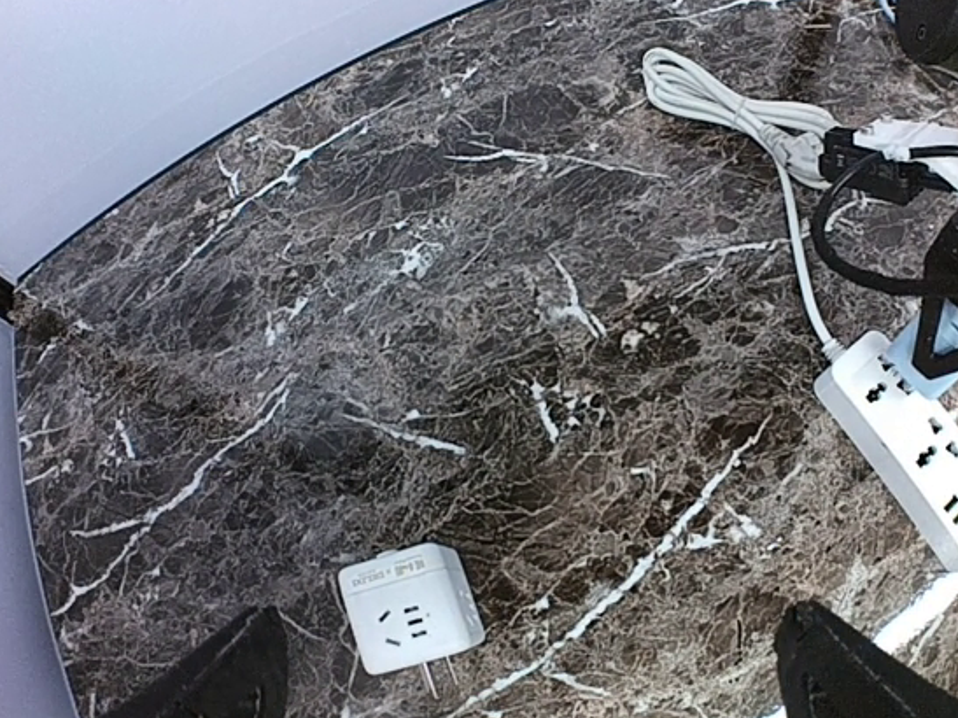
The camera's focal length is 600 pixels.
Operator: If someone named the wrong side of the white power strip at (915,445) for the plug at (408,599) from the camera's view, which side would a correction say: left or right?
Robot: Left
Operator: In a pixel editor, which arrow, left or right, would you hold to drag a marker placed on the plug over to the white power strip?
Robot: Right
